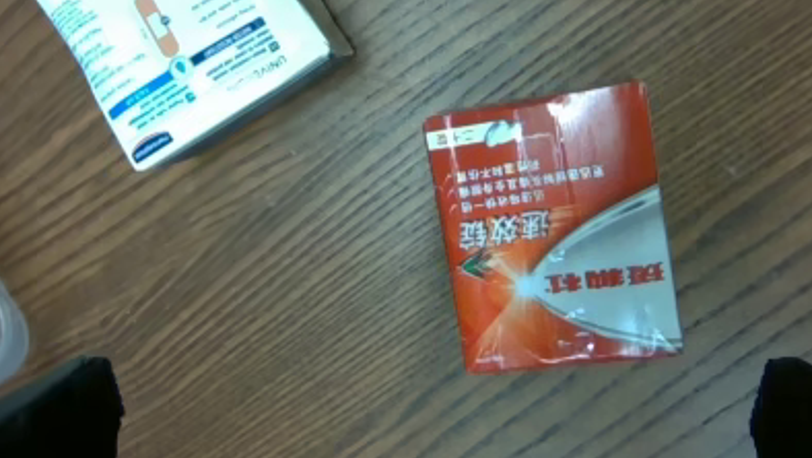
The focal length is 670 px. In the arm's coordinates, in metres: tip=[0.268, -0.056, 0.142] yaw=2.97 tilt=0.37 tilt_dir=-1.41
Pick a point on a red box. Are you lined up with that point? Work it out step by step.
Red box: at (545, 164)
Going straight down, the gripper lands at: (477, 228)
Error right in the picture: about 0.021 m
Error up in the picture: about 0.021 m
Picture right, in the arm's axes = (cos(yaw), sin(yaw)) = (cos(2.97), sin(2.97)) = (-0.985, 0.171)
Picture up, in the arm's axes = (-sin(yaw), cos(yaw)) = (-0.171, -0.985)
Move = error right * picture right + error up * picture up = 0.021 * (-0.985, 0.171) + 0.021 * (-0.171, -0.985) = (-0.024, -0.017) m
Target = tip + move = (0.268, -0.056) + (-0.024, -0.017) = (0.244, -0.073) m
Length of the move = sqrt((-0.024)^2 + (-0.017)^2) = 0.029 m
Lined up (within 0.02 m)? 0.029 >= 0.02, so no
